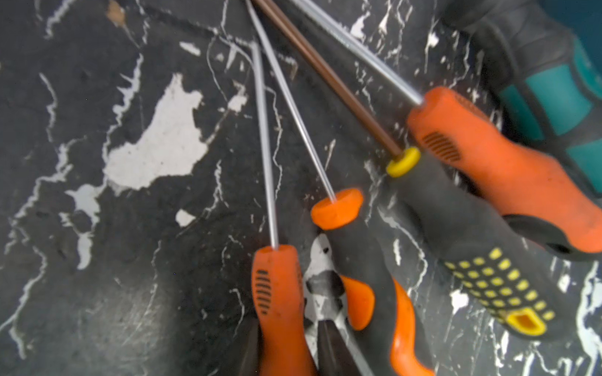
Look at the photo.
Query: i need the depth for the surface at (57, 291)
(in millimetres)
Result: Around 76mm.
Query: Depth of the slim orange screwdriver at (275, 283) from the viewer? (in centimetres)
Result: Around 8.1cm.
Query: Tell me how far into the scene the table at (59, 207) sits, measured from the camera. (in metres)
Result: Around 0.075m.
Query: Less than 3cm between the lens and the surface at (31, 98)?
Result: No.
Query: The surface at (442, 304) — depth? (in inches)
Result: Around 4.7in.
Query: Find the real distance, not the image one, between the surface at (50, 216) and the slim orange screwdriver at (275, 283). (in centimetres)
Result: Around 7.4cm.
